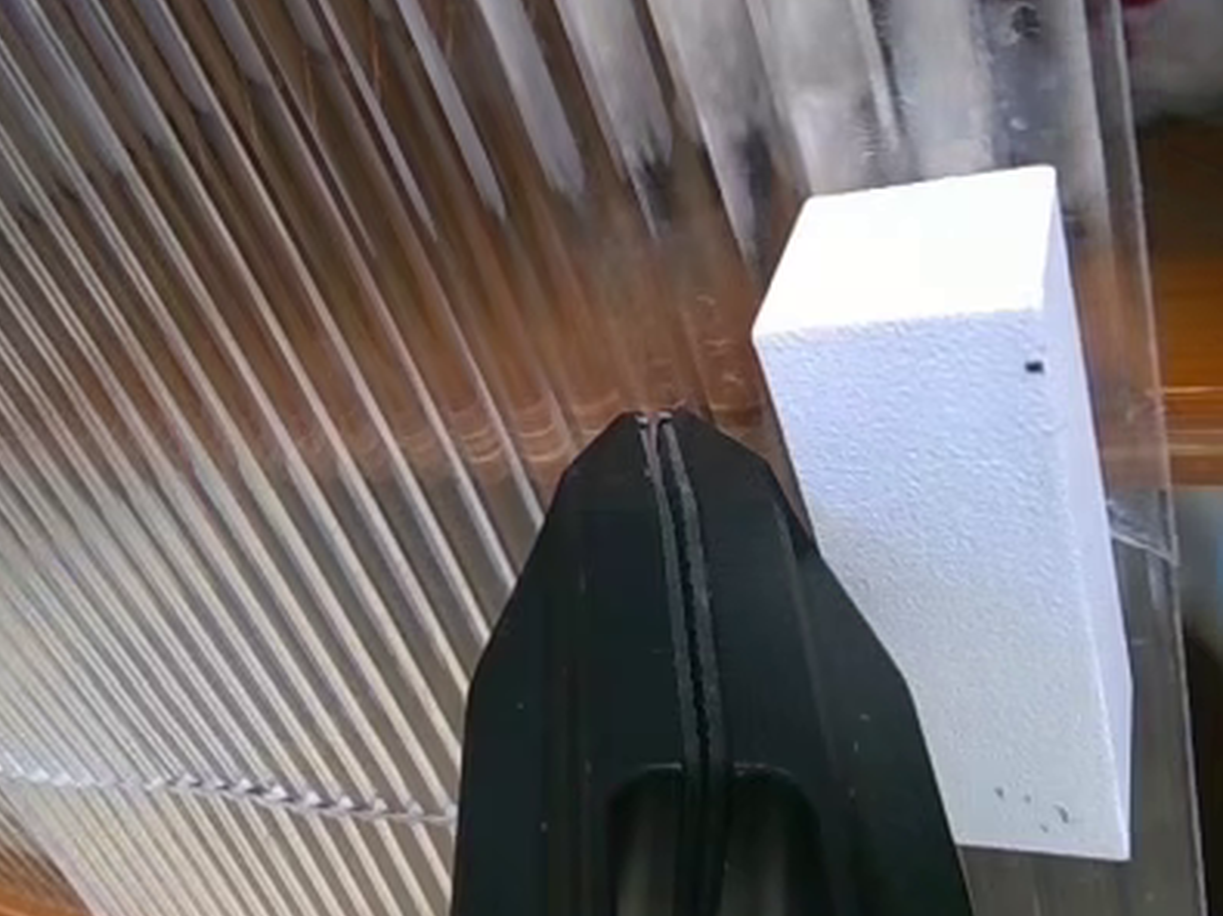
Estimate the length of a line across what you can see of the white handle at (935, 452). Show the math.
Real span ≈ 6.1 cm
Edge pixels: (894, 188), (998, 848)
Apparent span = sqrt((998 - 894)^2 + (848 - 188)^2) = 668 px
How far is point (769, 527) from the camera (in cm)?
8.7
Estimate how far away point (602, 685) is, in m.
0.072
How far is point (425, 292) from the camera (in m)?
0.170
